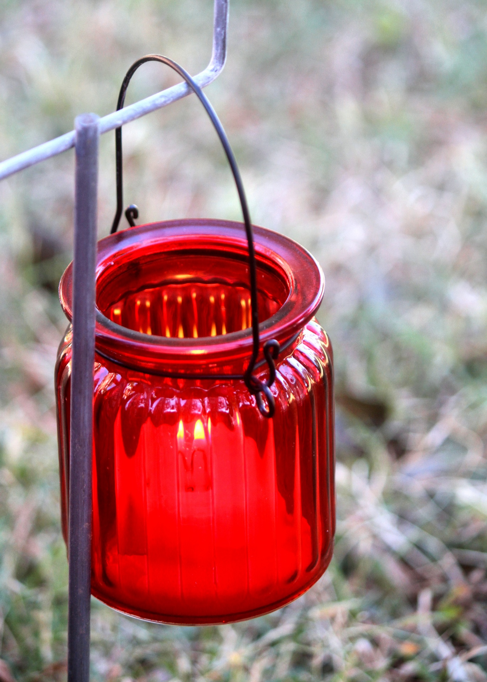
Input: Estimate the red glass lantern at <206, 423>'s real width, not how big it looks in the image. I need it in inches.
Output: Width-wise, the red glass lantern at <206, 423> comes in at 3.3 in.
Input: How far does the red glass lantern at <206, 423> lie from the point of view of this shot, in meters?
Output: Along the camera's viewing axis, the red glass lantern at <206, 423> is 0.387 m out.
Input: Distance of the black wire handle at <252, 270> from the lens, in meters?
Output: The camera is separated from the black wire handle at <252, 270> by 0.371 m.
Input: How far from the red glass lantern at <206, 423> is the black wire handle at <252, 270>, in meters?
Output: The direct distance between the black wire handle at <252, 270> and the red glass lantern at <206, 423> works out to 0.050 m.
